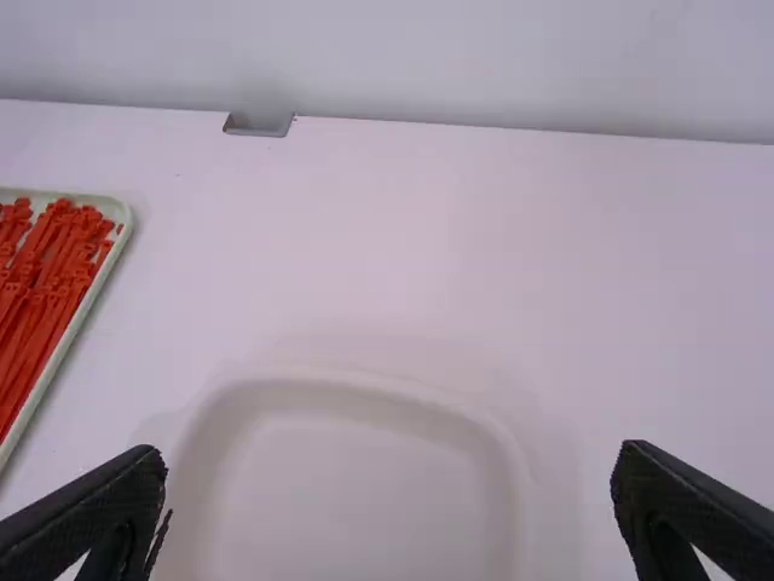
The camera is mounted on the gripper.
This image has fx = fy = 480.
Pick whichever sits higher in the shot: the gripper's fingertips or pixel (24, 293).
In the shot, pixel (24, 293) appears higher than the gripper's fingertips.

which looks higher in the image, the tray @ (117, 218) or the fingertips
The tray @ (117, 218) is higher in the image.

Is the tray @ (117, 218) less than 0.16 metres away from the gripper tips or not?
no

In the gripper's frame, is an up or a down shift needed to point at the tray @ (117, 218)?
Go down.

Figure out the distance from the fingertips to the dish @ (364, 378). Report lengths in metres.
Looks like 0.180 metres.

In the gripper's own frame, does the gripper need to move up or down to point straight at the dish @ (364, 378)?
It's down.

